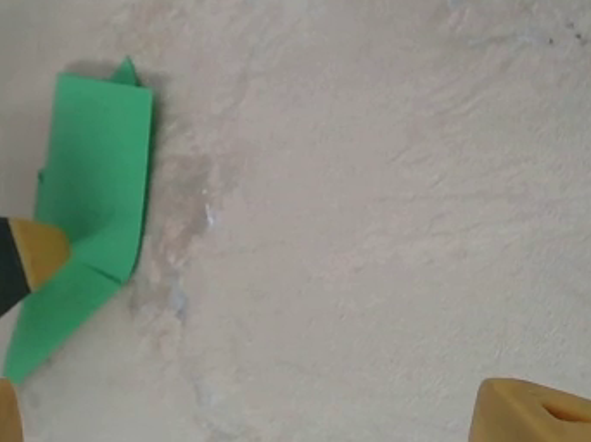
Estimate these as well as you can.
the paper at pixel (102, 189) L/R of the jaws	left
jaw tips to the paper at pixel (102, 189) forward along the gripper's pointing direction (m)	0.240
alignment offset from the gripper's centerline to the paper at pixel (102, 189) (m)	left 0.075; down 0.097
